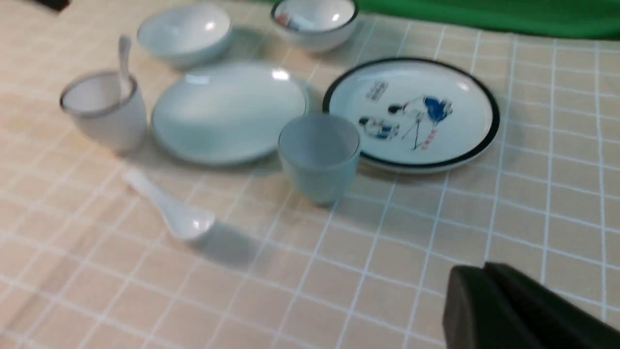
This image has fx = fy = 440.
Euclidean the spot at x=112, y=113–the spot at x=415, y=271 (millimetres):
320
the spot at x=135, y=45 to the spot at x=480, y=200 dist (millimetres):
514
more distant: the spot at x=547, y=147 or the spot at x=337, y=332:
spot at x=547, y=147
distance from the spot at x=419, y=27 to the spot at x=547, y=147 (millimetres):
263
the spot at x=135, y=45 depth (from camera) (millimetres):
634
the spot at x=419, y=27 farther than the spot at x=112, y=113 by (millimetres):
204
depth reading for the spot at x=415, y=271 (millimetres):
384
